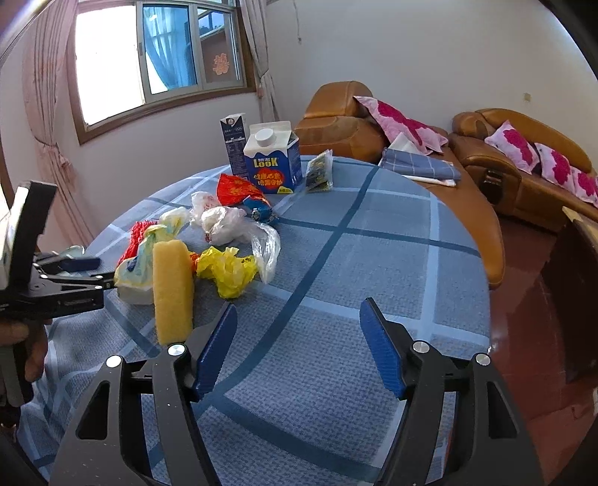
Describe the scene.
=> A table with a blue checked cloth holds crumpled plastic bags and wrappers, cartons and a long yellow object. Black gripper jaws with blue pads reach in from the front, and another gripper is at the left. Behind the table are brown leather sofas with patterned cushions and a window with curtains.
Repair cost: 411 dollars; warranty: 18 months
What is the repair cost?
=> 411 dollars
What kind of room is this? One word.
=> Indoors
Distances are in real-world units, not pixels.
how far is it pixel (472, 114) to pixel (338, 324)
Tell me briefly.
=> Looks like 242.1cm.
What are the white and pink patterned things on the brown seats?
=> Cushions
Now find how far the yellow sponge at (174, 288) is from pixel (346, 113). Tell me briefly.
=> 127.0cm or so.
